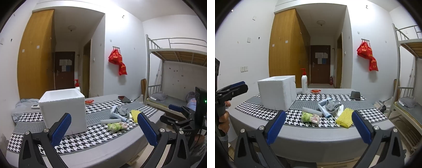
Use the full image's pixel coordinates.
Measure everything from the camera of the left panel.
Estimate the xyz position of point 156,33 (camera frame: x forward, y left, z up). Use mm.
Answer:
(1649, -1680, 1797)

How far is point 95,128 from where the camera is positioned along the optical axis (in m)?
0.34

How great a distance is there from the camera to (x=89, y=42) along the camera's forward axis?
223.4cm

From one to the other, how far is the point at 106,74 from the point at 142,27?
234.4 cm

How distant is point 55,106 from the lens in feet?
0.75

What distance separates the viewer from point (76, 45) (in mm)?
3479

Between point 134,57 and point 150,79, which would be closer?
point 134,57

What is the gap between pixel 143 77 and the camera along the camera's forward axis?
236.4cm

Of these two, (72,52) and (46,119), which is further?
(72,52)

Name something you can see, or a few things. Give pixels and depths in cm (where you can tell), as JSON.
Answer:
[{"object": "blue face mask", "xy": [116, 115], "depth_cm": 40.2}, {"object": "grey foam roll", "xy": [110, 121], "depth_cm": 37.8}, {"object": "green packet", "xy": [117, 126], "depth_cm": 31.5}, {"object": "grey sock", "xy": [121, 111], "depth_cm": 44.4}, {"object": "white foam box", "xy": [63, 109], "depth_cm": 24.5}, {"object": "yellow foam net", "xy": [135, 114]}]

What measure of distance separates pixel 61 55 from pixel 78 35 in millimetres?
1344

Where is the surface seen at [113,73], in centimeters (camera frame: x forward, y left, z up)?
(174.0, -20.0, 37.6)

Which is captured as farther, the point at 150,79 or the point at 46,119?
the point at 150,79

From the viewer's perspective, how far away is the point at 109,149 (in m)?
0.22

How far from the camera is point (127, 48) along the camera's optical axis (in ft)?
5.95

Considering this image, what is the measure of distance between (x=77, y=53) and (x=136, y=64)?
9.789ft

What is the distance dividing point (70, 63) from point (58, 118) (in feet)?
12.88

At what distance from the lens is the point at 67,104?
249 mm
